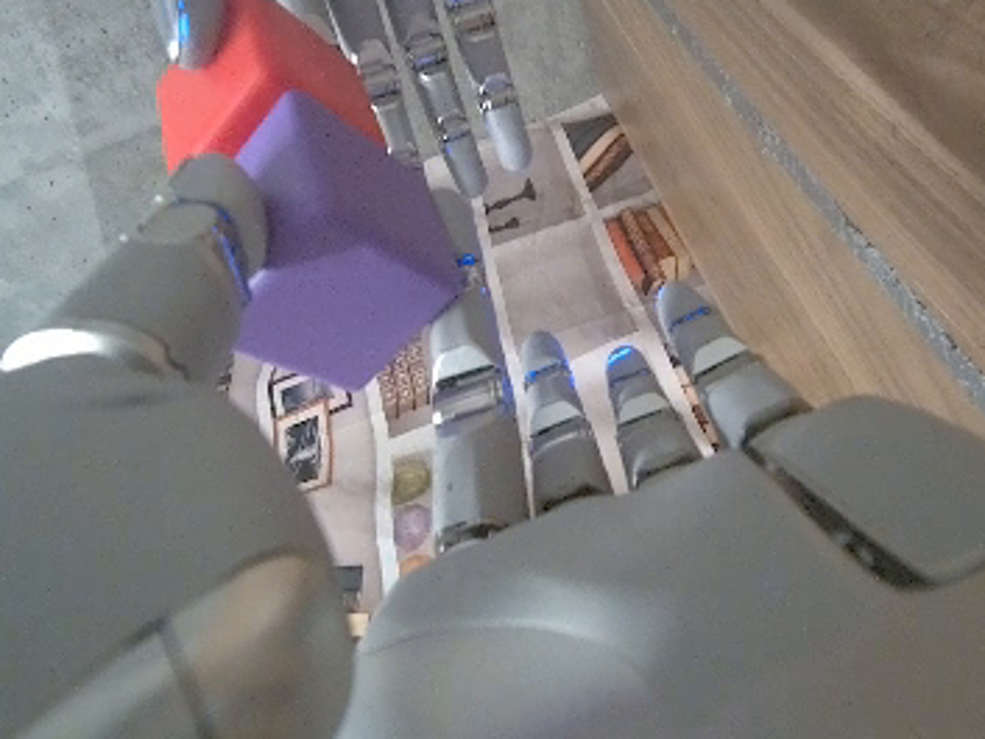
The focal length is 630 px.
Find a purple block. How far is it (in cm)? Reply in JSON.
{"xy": [355, 283], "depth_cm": 13.5}
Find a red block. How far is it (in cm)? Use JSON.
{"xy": [274, 59], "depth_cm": 14.9}
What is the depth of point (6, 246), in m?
0.926
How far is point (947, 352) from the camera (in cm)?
28.0
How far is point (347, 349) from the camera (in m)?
0.148
